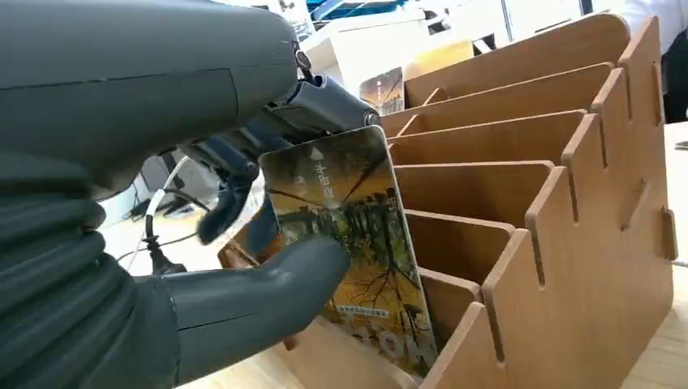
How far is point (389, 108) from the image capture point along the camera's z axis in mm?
273

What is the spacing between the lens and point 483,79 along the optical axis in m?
0.212

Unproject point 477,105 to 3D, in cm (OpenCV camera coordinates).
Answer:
(7.4, -5.0, 19.4)

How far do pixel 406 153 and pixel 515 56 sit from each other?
0.079 m

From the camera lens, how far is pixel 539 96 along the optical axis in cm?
16.7

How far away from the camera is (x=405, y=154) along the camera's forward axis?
21.4cm

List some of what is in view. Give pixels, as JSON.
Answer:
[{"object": "wooden slotted card rack", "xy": [519, 211]}]

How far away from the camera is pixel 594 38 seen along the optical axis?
161mm

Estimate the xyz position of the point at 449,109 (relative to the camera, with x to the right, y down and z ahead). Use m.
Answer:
(0.063, -0.052, 0.209)

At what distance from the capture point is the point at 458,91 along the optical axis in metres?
0.230

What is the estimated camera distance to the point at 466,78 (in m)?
0.221

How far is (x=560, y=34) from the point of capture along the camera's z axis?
0.562 ft
